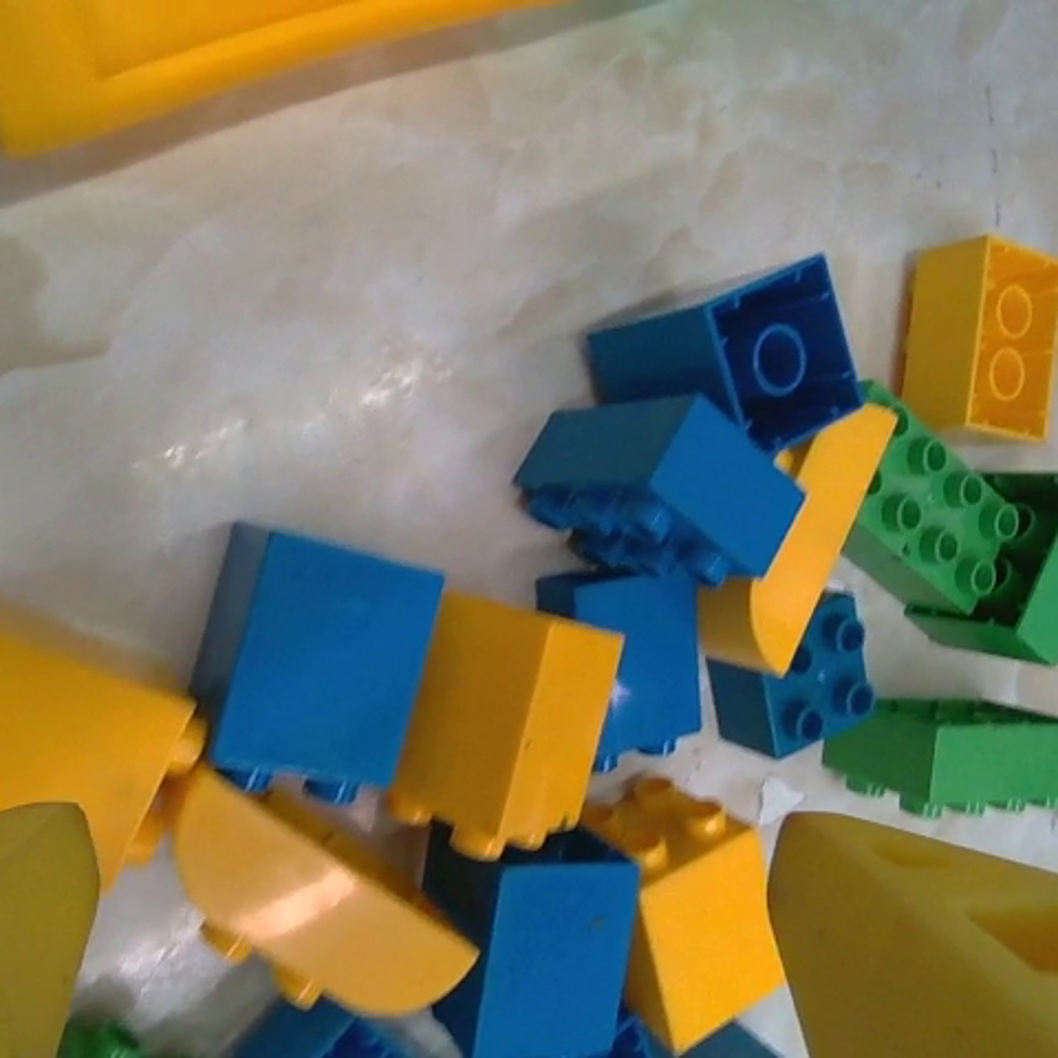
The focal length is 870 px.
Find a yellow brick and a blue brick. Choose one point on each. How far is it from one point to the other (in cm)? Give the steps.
Yellow brick: pixel (516, 684), depth ≈ 14.8 cm
Blue brick: pixel (311, 660), depth ≈ 14.1 cm
Offset across the image ≈ 3.4 cm
Depth offset = 14.8 − 14.1 = 0.7 cm
Straight-line distance = √(offset across the image² + depth offset²) = √(3.4² + 0.7²) = 3.5 cm
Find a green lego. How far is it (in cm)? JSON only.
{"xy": [973, 759], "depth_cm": 20.8}
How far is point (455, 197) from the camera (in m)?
0.180
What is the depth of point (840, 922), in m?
0.079
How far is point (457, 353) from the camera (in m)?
0.182
